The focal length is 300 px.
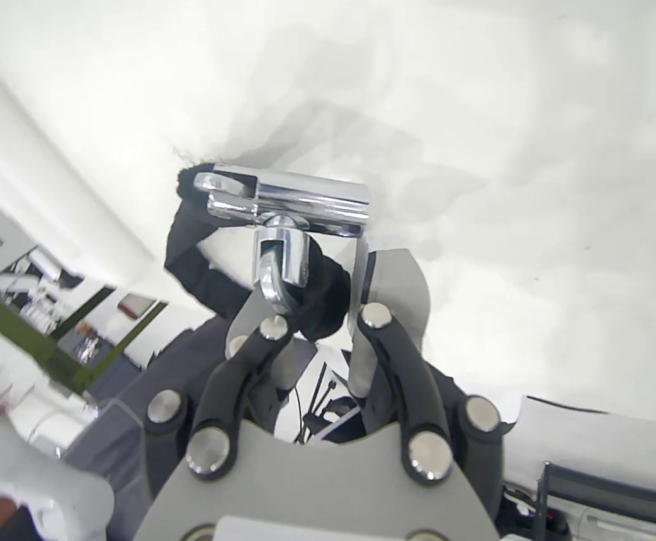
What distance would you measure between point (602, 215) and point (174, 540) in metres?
0.149

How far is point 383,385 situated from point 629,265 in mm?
111

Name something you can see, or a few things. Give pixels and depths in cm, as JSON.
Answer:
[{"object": "lock", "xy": [291, 200], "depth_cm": 8.4}]

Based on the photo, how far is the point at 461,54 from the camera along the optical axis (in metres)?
0.086

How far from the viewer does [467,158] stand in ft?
0.360

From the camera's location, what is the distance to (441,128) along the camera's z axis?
105 mm

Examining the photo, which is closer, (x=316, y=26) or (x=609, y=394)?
(x=316, y=26)

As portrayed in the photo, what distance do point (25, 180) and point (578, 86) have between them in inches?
15.63

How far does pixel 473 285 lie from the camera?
0.158 meters

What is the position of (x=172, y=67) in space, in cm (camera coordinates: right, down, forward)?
(-7.3, -9.7, 13.0)

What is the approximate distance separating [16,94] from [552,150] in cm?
35.9

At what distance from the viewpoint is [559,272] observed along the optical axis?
13.1 cm

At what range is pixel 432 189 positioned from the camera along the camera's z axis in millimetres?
126

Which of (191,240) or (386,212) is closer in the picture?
(386,212)

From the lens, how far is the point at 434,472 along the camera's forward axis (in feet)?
0.185

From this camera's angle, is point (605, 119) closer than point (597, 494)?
Yes

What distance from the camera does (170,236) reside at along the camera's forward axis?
0.211 m

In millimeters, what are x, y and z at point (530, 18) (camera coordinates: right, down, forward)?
(54, -66, 74)
